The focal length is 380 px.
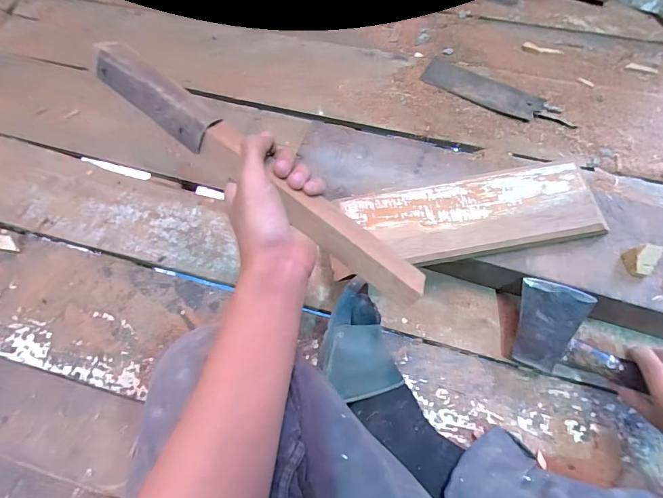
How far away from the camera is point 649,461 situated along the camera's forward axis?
46.1 cm

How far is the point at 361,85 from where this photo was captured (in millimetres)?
712

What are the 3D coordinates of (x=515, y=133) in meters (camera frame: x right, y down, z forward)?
(0.320, -0.201, 0.657)

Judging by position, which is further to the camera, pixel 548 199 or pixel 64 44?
pixel 64 44

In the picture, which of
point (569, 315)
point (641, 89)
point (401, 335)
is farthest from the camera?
point (641, 89)

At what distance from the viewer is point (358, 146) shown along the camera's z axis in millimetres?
545

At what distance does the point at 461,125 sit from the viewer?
668mm

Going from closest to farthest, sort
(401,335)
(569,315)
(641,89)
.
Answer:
(569,315)
(401,335)
(641,89)

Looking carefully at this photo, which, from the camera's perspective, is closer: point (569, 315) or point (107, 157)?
point (569, 315)

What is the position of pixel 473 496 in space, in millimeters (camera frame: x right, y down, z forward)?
(135, 235, 360)

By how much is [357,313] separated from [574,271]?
0.906ft

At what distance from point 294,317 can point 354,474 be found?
150 millimetres

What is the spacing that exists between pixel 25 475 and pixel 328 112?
2.262ft

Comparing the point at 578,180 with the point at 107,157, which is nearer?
the point at 578,180

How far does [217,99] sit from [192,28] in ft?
0.802

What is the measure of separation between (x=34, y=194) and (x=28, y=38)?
365 millimetres

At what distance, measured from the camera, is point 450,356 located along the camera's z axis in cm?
51.5

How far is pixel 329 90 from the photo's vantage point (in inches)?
28.17

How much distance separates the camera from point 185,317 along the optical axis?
1.787ft

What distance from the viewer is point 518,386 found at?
0.502 meters

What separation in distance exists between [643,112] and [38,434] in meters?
1.073

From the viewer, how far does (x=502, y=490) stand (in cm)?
36.1

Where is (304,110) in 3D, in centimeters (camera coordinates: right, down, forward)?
(-5.0, -25.6, 70.1)
